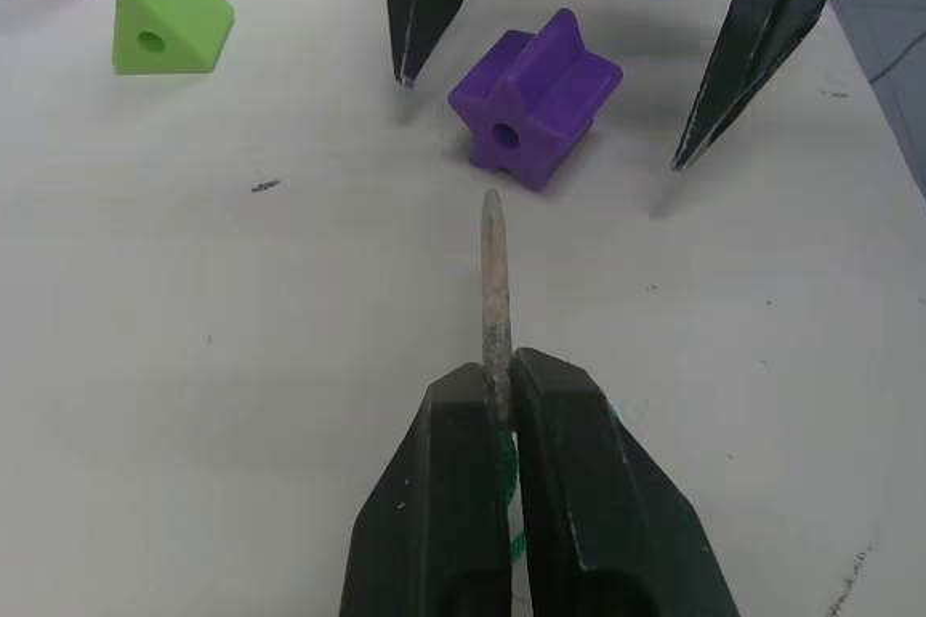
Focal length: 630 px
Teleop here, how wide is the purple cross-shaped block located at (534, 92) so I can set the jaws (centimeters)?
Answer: 3.9 cm
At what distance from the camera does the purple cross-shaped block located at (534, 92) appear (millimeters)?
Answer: 143 mm
